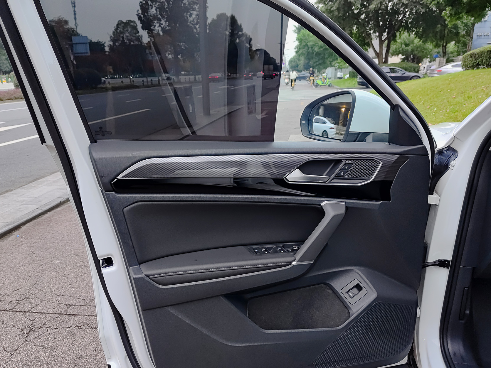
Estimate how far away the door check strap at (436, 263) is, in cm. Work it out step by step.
Edge pixels: (422, 263), (450, 263)
Physical size ≈ 9.6 cm
Size in the image = 450 - 422 = 28 px
Focal length ≈ 390 px
Distance from the camera = focal length * physical size / size in the image = 390 * 9.6 / 28 = 133.7 cm
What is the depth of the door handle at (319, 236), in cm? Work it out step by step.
Edge pixels: (336, 201), (304, 262)
Physical size ≈ 19.4 cm
Size in the image = sqrt((336 - 304)^2 + (262 - 201)^2) = 69 px
Distance from the camera = focal length * physical size / size in the image = 390 * 19.4 / 69 = 109.7 cm
